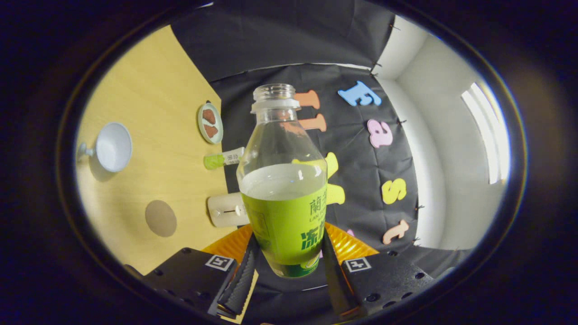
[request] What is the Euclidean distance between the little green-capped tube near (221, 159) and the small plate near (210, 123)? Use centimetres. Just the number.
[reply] 24.0
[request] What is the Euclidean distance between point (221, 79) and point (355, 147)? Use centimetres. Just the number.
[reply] 109.1
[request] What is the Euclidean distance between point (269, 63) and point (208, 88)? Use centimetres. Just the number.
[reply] 49.6
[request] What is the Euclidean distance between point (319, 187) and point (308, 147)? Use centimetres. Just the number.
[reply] 2.9
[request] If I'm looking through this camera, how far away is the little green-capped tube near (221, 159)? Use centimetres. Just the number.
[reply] 51.7
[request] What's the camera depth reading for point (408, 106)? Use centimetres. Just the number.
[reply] 120.7
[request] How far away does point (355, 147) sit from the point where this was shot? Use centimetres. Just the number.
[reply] 85.0
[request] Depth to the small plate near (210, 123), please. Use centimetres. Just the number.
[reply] 58.1
